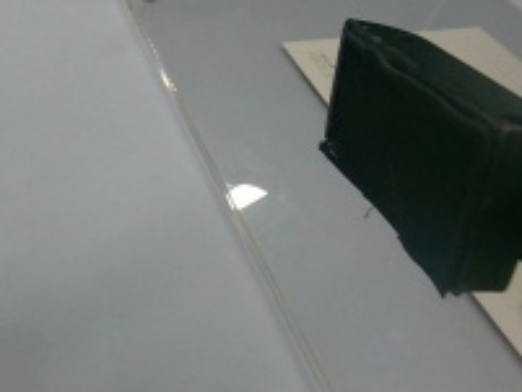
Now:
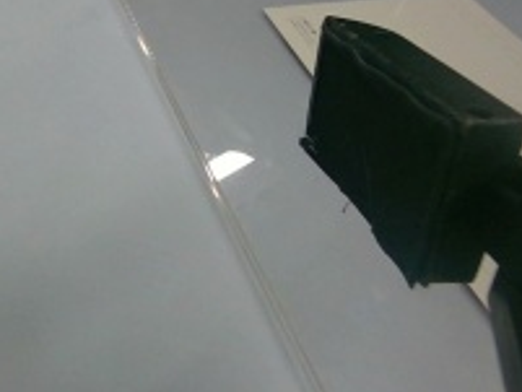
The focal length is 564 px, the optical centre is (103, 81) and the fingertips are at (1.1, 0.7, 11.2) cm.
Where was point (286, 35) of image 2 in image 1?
[305, 68]
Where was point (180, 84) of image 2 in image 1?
[202, 117]
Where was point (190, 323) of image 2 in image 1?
[212, 351]
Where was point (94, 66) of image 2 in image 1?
[117, 97]
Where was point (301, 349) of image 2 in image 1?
[325, 382]
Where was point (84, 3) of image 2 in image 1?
[106, 37]
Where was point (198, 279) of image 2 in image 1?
[220, 307]
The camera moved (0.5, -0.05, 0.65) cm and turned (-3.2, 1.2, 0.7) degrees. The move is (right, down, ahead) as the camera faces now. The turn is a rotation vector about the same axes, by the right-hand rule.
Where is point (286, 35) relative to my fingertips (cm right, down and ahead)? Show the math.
In image 1: (305, 68)
Lens distortion: small
With the camera's turn undone = (305, 68) rotated by (3.2, -1.2, -0.7) degrees = (292, 34)
Shift in x = 292 − 286 = 6 px, too small to triangulate
Estimated depth ≈ 27.6 cm
Right of the camera = (x − centre x) × depth ÷ focal length = (286 − 103) × 27.6 ÷ 564 = 9.0 cm
Down from the camera = (y − centre y) × depth ÷ focal length = (35 − 81) × 27.6 ÷ 564 = -2.3 cm
From the fingertips = (right, down, depth) − fingertips = (9.0, -2.3, 27.6) − (1.1, 0.7, 11.2) = (7.9, -3.0, 16.4) cm
Would the fingertips close on that exact spot? no
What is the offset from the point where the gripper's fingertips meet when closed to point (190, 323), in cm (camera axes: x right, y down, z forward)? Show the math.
In image 1: (212, 351)
Lens distortion: small, but there's too little parallax to triangulate reliably
Estimated depth ≈ 16.8 cm
Right of the camera = (x − centre x) × depth ÷ focal length = (190 − 103) × 16.8 ÷ 564 = 2.6 cm
Down from the camera = (y − centre y) × depth ÷ focal length = (323 − 81) × 16.8 ÷ 564 = 7.2 cm
From the fingertips = (right, down, depth) − fingertips = (2.6, 7.2, 16.8) − (1.1, 0.7, 11.2) = (1.5, 6.5, 5.6) cm
Would the fingertips close on that exact spot? no
